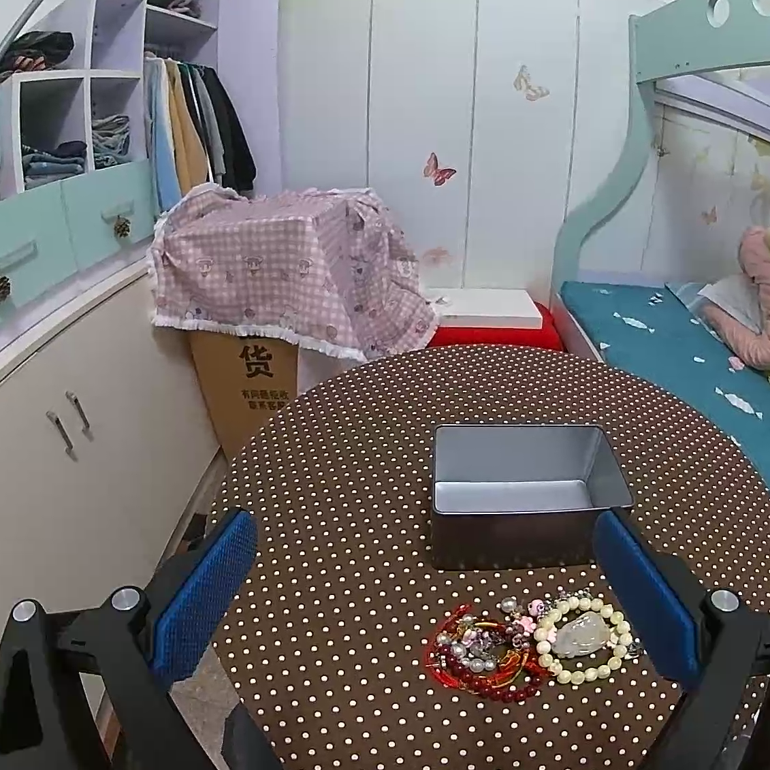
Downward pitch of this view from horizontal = 32°
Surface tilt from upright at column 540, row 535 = 0°
